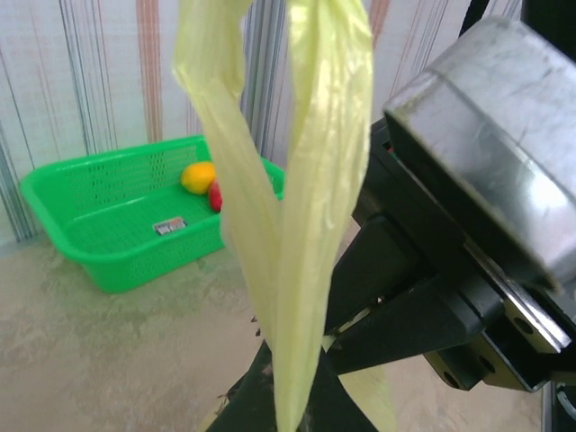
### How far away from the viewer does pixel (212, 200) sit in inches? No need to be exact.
The camera is 26 in from pixel (212, 200).

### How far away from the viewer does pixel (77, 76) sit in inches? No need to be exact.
The camera is 21 in from pixel (77, 76).

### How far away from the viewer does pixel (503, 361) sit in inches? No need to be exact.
The camera is 5 in from pixel (503, 361).

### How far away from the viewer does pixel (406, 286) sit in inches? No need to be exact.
The camera is 4 in from pixel (406, 286).

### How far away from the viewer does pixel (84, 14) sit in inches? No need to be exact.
The camera is 20 in from pixel (84, 14).

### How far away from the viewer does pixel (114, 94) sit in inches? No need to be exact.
The camera is 23 in from pixel (114, 94).

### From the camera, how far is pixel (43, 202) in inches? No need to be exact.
20 in from the camera.

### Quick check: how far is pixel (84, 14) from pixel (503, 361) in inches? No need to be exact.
Looks like 25 in.

